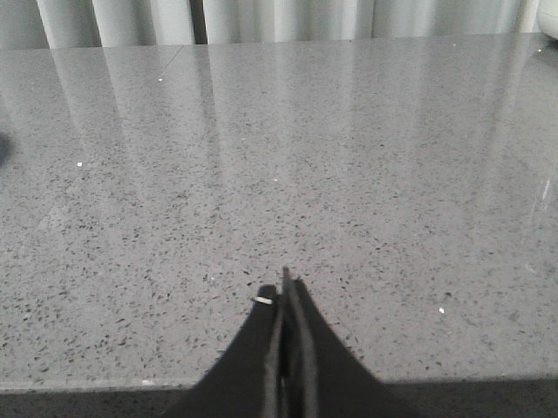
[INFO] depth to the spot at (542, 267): 0.220 m
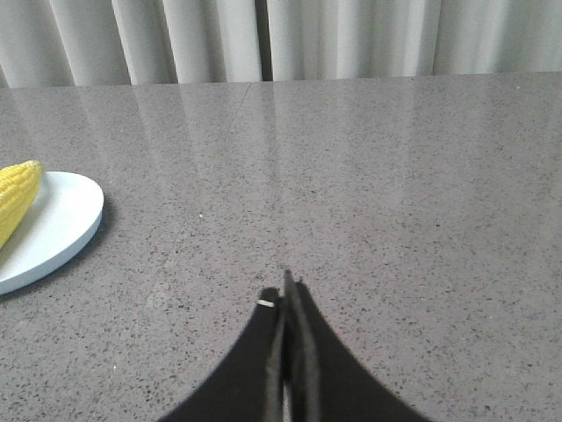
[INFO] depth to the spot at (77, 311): 0.329 m
